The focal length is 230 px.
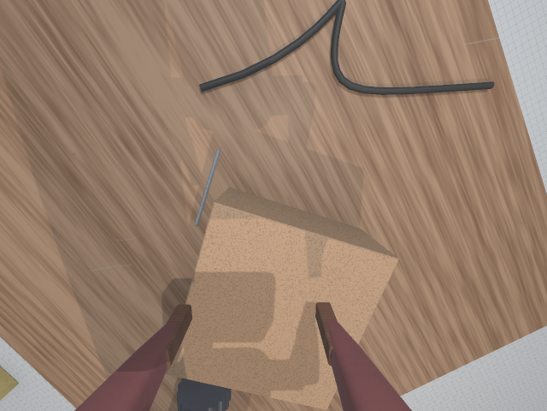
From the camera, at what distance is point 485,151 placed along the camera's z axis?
0.20 metres

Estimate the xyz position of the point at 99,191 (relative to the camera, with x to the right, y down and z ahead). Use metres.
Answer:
(-0.147, -0.012, 0.192)

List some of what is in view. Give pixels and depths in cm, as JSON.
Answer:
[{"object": "box", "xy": [276, 298], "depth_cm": 15.0}]

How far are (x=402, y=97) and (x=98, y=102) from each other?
0.790ft

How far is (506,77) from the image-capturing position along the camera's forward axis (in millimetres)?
185

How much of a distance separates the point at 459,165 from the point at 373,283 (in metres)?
0.14

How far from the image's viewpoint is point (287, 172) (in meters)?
0.20

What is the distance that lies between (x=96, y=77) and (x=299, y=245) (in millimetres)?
197

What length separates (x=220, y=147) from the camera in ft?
0.62

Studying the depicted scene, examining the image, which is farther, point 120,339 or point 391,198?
point 120,339

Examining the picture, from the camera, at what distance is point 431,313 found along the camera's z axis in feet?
0.76

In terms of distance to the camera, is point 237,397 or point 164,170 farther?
point 237,397

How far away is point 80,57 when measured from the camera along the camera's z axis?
0.558ft

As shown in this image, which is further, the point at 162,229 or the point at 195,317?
the point at 162,229

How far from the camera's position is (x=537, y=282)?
0.749ft

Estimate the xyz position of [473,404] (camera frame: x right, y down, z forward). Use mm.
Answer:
(1048, 1039, 1190)

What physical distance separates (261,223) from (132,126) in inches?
5.36

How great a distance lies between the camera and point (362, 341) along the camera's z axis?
236 millimetres
